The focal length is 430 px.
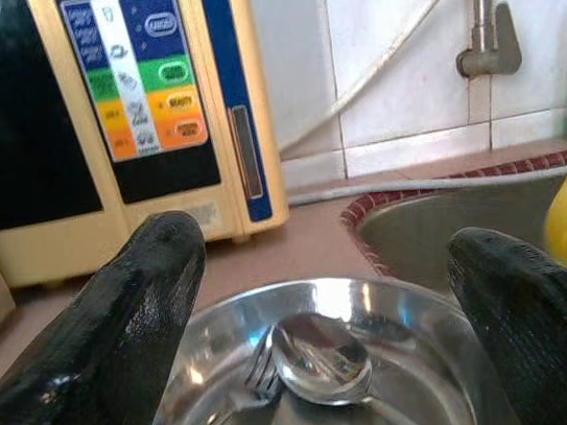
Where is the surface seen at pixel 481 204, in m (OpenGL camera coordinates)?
(0.214, 0.009, -0.443)

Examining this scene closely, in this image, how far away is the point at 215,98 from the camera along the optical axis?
29.9 centimetres

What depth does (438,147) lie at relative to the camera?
0.52m

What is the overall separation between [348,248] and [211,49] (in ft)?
0.58

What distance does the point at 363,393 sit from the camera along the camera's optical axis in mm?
179

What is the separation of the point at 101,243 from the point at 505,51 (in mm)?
425

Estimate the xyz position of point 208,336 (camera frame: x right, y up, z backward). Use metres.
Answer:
(-0.039, -0.065, -0.219)

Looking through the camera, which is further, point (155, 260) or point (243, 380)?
point (243, 380)

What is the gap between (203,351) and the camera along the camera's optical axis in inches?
8.41

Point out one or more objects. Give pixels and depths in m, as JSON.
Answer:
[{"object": "fork", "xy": [245, 386], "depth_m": 0.203}, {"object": "spoon", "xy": [326, 355], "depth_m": 0.192}]

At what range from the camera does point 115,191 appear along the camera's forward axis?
0.992 ft

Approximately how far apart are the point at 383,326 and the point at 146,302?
6.45 inches

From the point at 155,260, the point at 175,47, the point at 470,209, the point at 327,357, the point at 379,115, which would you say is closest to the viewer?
the point at 155,260

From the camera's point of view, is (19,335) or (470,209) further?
(470,209)

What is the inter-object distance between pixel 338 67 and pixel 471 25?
0.527 feet

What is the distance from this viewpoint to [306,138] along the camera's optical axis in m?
0.49

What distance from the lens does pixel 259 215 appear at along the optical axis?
0.33m

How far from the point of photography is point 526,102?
521 mm
